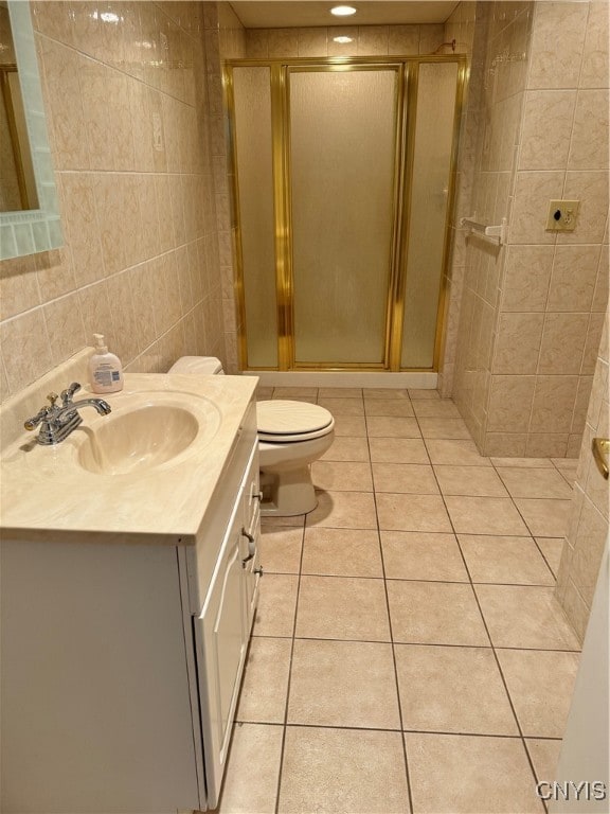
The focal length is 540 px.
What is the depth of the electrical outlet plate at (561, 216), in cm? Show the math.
Opposite edges: (548, 216), (578, 216)
Actual size ~ 12.6 cm
Size in the image = 578 - 548 = 30 px
Distance from the camera = focal length * actual size / size in the image = 540 * 12.6 / 30 = 226.8 cm
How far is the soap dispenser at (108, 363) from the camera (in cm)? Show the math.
Opposite edges: (102, 334), (107, 394)
Actual size ~ 15.2 cm
Size in the image = sqrt((107 - 102)**2 + (394 - 334)**2) = 60 px
Distance from the camera = focal length * actual size / size in the image = 540 * 15.2 / 60 = 136.8 cm
